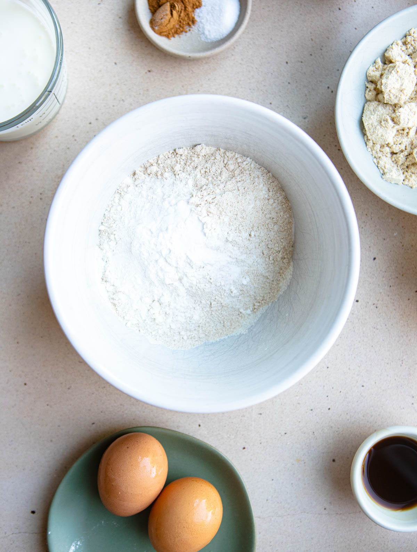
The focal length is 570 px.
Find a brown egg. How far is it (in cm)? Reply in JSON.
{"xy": [131, 474], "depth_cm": 38.5}
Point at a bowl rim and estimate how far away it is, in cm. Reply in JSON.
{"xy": [344, 299], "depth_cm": 34.9}
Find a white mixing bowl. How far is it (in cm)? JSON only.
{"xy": [278, 324], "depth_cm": 38.5}
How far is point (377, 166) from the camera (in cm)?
41.0
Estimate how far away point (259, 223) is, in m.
0.383
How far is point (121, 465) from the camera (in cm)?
38.7
